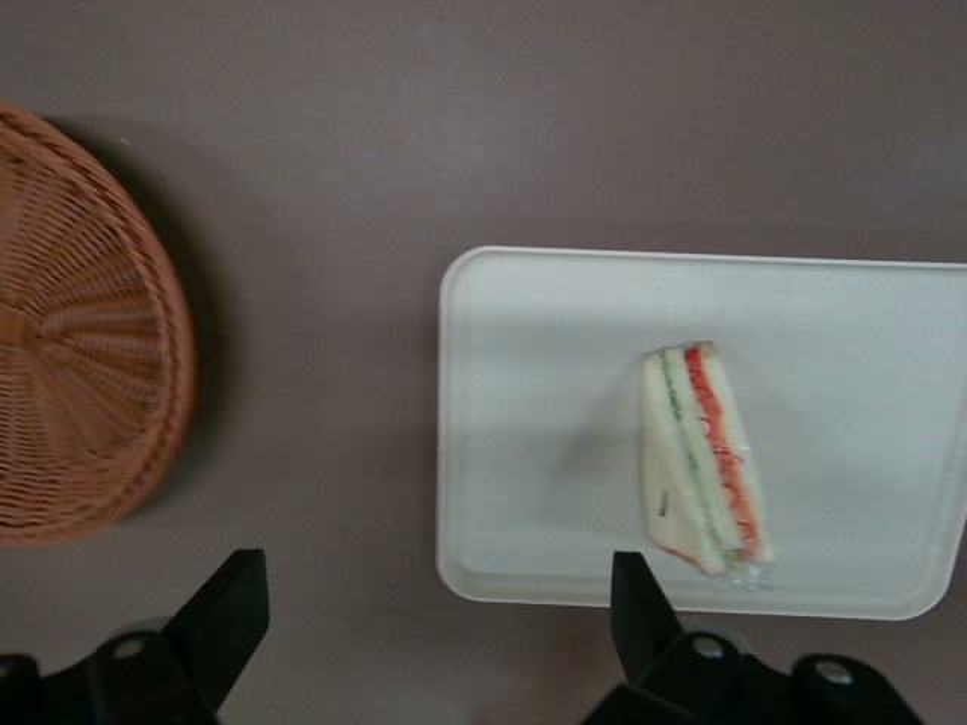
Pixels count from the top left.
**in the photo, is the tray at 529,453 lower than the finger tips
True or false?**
false

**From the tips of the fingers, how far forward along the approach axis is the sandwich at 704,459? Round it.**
7 inches

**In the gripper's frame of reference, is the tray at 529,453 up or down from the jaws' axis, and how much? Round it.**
2 inches down

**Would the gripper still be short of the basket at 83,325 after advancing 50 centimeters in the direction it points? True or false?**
false

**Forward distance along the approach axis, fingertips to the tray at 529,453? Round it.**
10 inches

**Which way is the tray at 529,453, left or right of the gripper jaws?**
right

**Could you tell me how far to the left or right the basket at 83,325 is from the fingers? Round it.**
10 inches to the left

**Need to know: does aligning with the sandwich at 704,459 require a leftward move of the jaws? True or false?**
false

